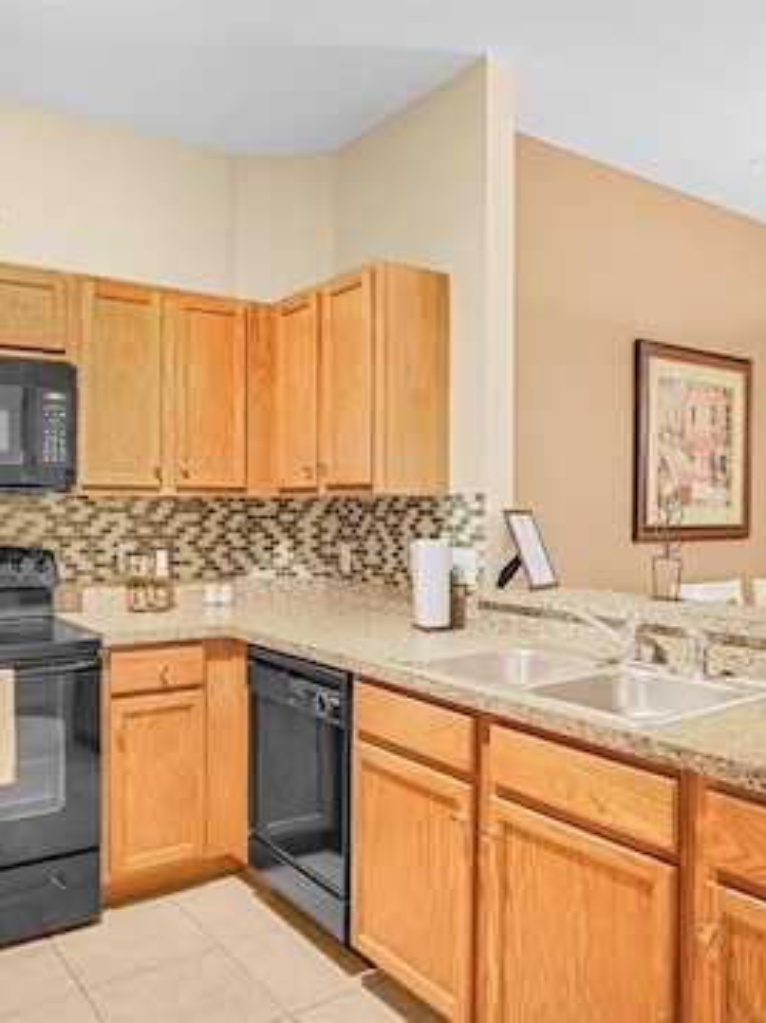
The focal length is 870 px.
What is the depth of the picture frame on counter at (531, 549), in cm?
285.4
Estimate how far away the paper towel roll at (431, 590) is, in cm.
285.0
